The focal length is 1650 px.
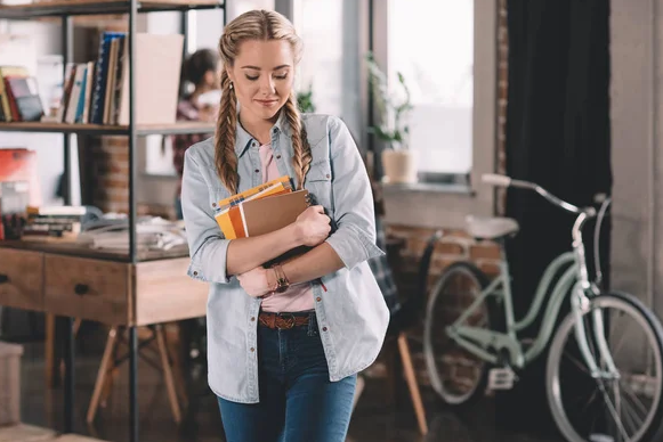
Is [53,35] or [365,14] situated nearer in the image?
[365,14]

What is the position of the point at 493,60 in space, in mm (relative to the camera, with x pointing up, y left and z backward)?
(687, -694, -7075)

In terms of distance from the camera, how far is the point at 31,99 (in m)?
5.82

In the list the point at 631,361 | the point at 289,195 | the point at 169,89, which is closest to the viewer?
the point at 289,195

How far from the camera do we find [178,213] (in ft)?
26.2

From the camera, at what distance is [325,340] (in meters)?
3.05

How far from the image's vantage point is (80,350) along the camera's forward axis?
8.85m

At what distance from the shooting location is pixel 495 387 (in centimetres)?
665

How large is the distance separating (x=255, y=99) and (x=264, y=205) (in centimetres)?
20

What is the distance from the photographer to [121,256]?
205 inches

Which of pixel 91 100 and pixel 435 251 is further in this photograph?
pixel 435 251

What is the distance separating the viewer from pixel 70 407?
6094mm

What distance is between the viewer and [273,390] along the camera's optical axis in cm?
311

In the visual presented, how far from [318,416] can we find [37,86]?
3159mm

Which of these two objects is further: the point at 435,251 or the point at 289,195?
the point at 435,251

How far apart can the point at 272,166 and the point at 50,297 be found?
8.16ft

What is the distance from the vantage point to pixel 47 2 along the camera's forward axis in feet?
18.3

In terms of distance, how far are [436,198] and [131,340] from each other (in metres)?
2.58

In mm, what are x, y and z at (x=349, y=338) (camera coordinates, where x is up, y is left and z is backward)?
(-221, -34, -3088)

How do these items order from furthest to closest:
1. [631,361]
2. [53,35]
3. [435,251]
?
1. [53,35]
2. [435,251]
3. [631,361]

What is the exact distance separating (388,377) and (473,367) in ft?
1.31

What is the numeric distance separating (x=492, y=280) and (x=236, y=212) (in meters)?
4.28

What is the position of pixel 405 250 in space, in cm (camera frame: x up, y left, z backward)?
(-14, -35, -769)
